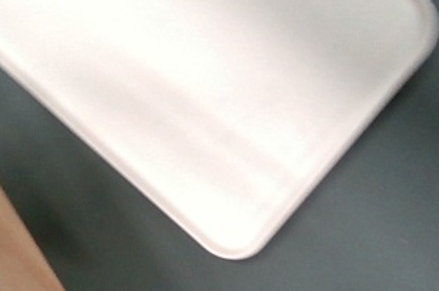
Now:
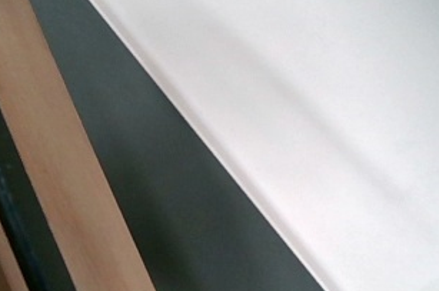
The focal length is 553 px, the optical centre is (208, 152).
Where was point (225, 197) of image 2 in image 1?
[96, 170]
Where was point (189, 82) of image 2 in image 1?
[53, 83]
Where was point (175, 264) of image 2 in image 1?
[66, 236]
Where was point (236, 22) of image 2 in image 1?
[81, 29]
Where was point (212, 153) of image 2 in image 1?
[80, 136]
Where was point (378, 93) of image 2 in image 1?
[194, 64]
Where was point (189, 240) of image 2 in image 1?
[74, 212]
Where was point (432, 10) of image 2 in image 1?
out of view
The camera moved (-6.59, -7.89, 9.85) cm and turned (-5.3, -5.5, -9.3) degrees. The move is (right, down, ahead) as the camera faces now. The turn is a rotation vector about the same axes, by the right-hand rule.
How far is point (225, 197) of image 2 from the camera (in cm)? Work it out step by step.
In image 1: (96, 170)
Lens distortion: small
With the camera's turn undone = (96, 170) rotated by (5.3, 5.5, 9.3) degrees = (153, 105)
Shift in y = 105 - 197 = -92 px
Pixels from centre = 105 - 152 = -47 px
Depth = (focal length · move down - pixels from centre · move ahead) / shift = (553 · (-7.89) - (-47) · 9.85) / (-92) = (-4363.17 - (-462.95)) / (-92) = -3900.22 / (-92) = 42.4 cm
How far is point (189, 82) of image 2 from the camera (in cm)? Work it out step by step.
In image 1: (53, 83)
Lens distortion: small
With the camera's turn undone = (53, 83) rotated by (5.3, 5.5, 9.3) degrees = (124, 13)
Shift in y = 13 - 82 = -69 px
Pixels from centre = 13 - 152 = -139 px
Depth = (focal length · move down - pixels from centre · move ahead) / shift = (553 · (-7.89) - (-139) · 9.85) / (-69) = (-4363.17 - (-1369.15)) / (-69) = -2994.02 / (-69) = 43.4 cm
